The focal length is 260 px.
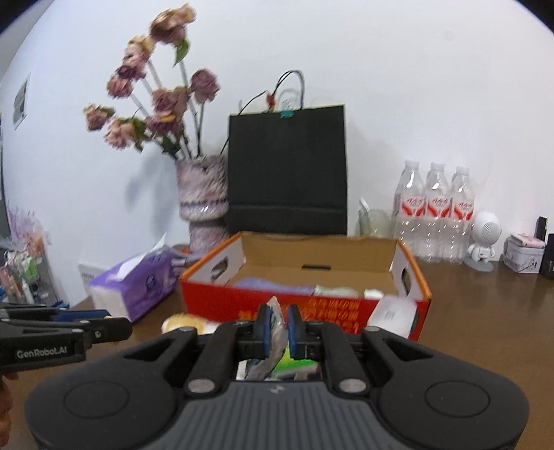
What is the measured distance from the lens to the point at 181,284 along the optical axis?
0.336 m

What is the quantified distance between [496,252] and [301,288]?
53.9 cm

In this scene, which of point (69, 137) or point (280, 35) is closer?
point (280, 35)

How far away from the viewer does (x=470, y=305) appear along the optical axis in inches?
13.52

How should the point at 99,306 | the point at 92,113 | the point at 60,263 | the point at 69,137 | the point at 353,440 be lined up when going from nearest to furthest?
the point at 353,440, the point at 99,306, the point at 92,113, the point at 69,137, the point at 60,263

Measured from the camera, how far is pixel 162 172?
70.3 cm

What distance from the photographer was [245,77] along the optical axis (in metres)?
0.542

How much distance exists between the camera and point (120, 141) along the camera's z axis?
1.425 ft

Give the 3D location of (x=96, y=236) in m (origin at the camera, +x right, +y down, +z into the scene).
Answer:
(-0.782, -0.054, 0.904)

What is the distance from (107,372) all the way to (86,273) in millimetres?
1330

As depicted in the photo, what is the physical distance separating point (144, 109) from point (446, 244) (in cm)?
92.2

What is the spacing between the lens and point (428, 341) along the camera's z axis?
11.21 inches

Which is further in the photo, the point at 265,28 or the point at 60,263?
the point at 60,263

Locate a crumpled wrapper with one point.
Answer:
(275, 332)

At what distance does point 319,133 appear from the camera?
448 mm

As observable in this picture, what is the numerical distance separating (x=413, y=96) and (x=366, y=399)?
2.034 ft

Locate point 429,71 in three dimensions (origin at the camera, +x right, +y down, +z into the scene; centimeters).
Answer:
(35.0, -41.0, 41.0)

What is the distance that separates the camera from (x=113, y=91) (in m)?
0.419
